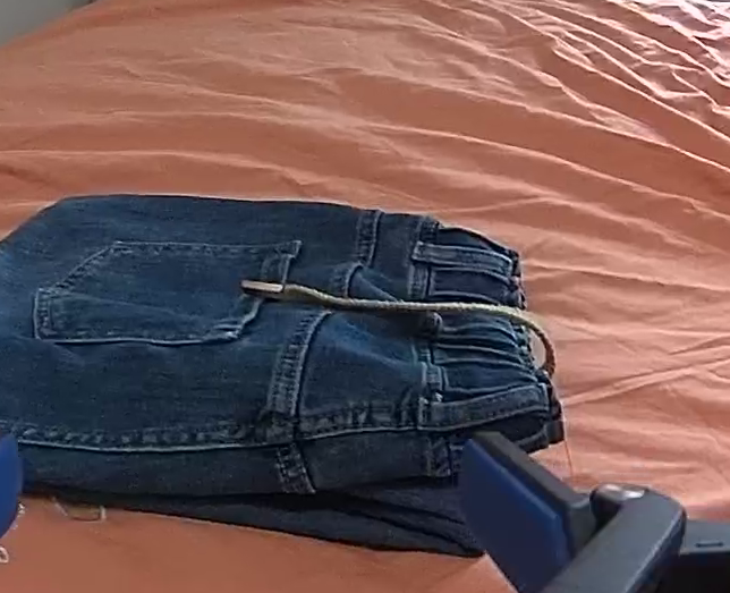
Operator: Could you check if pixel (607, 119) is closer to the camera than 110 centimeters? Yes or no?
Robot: Yes
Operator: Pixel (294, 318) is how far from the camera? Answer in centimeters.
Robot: It's 35.8 centimeters away.
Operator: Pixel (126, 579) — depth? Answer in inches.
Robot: I'd estimate 11.6 inches.
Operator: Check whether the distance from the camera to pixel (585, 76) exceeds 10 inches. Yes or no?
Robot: Yes
